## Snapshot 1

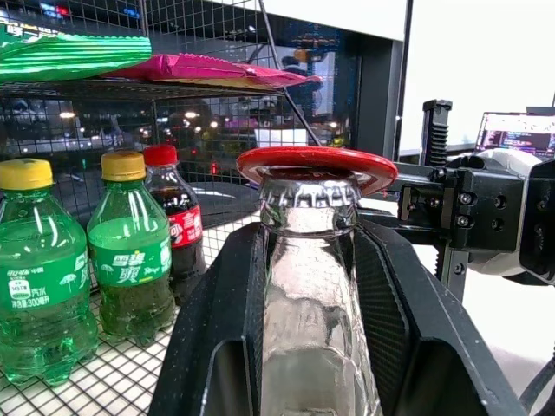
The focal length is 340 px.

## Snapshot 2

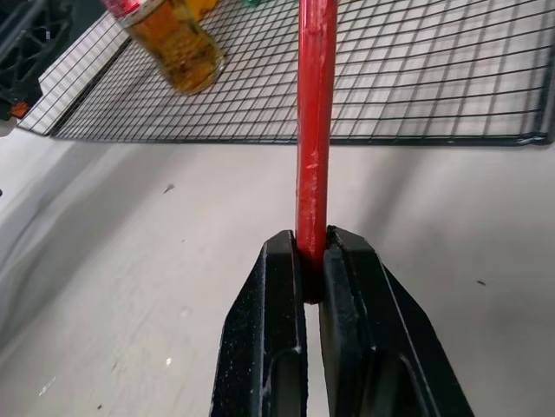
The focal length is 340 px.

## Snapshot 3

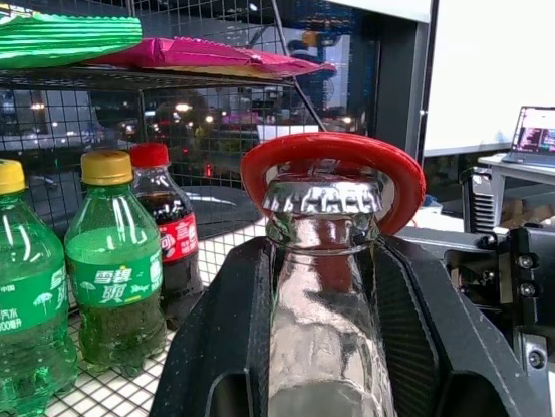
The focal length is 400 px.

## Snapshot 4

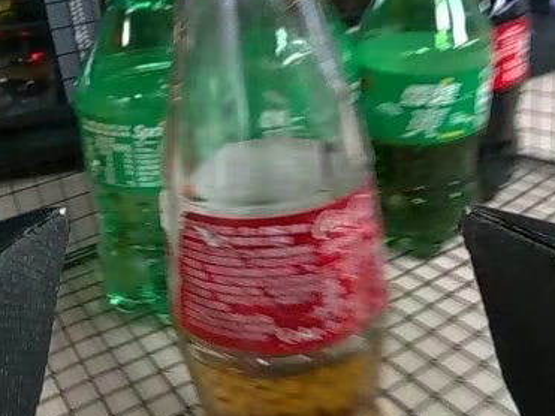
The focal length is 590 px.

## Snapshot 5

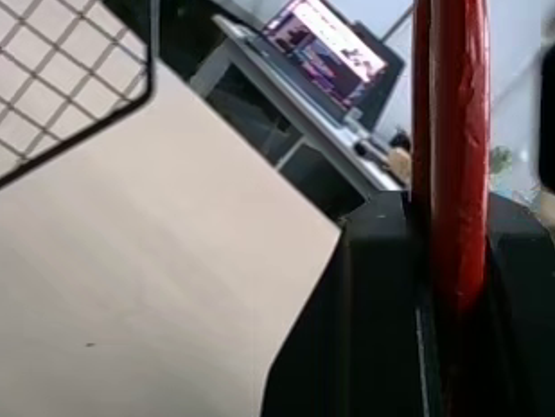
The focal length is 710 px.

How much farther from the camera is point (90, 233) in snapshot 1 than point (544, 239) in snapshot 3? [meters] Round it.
0.11

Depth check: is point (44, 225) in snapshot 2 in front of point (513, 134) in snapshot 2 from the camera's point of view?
Nope.

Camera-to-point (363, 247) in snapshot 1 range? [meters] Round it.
0.09

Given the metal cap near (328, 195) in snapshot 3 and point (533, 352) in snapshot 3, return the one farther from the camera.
point (533, 352) in snapshot 3

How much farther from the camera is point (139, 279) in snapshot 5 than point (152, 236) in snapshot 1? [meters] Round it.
0.04

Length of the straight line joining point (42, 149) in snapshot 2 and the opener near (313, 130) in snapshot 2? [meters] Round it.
0.45

